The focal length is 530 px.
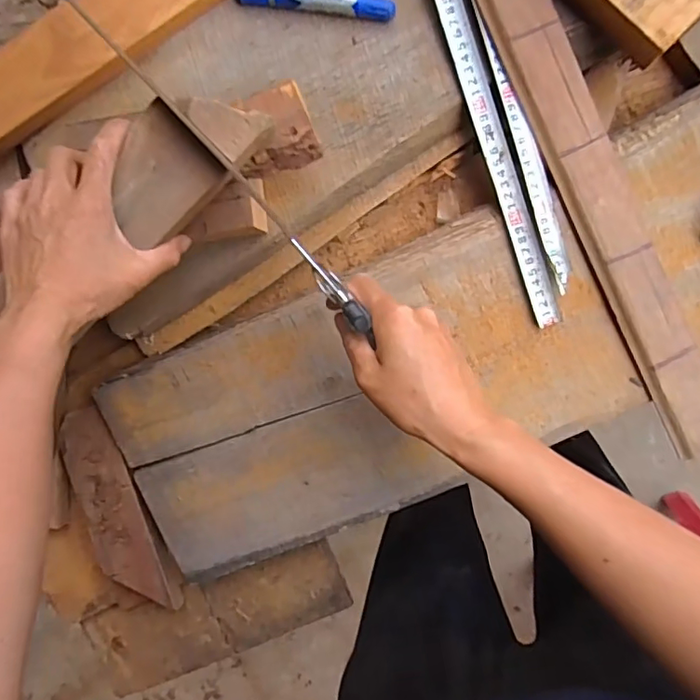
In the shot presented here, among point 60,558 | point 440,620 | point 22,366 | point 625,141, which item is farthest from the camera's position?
point 60,558

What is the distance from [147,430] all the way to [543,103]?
456 millimetres

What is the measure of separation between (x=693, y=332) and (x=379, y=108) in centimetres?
33.6

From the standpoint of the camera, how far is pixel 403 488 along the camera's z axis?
1.648 ft

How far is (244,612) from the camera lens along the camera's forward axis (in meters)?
0.575

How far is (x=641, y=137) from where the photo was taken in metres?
0.446

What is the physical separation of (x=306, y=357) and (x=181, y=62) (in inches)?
11.29

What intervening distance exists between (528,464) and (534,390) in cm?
18.7

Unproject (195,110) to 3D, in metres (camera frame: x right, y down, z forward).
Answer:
(-0.109, -0.169, 0.371)

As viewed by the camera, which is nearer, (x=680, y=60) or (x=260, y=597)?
(x=680, y=60)

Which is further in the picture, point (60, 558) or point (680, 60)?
point (60, 558)

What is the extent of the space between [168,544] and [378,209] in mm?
388

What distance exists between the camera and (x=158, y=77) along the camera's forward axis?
472 millimetres

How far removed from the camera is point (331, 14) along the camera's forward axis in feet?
1.473

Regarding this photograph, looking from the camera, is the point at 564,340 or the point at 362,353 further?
the point at 564,340

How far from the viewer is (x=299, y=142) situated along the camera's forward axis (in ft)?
1.303

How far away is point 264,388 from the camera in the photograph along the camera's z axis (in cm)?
50.4

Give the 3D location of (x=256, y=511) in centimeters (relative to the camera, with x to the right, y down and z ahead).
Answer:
(-9.1, 15.7, 52.1)

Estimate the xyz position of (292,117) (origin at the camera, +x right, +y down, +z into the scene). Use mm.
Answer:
(-43, -173, 392)

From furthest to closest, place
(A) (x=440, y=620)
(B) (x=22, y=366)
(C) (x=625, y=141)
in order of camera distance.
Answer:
(A) (x=440, y=620), (C) (x=625, y=141), (B) (x=22, y=366)

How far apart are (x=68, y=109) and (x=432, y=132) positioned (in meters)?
0.328

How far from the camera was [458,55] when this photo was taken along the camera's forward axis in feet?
1.445

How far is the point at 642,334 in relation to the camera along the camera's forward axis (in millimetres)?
459
